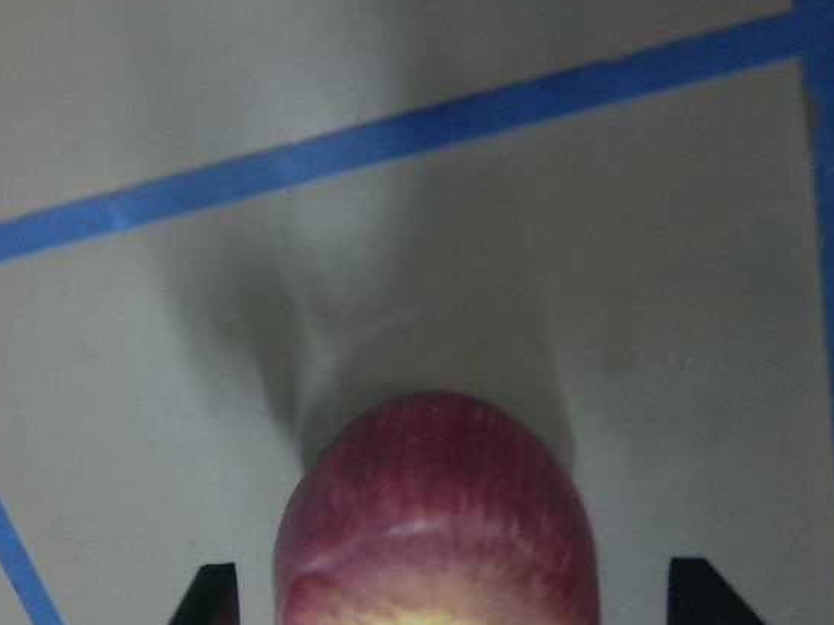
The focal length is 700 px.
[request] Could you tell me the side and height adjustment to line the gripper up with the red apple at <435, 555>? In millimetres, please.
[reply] 4mm left, 12mm up
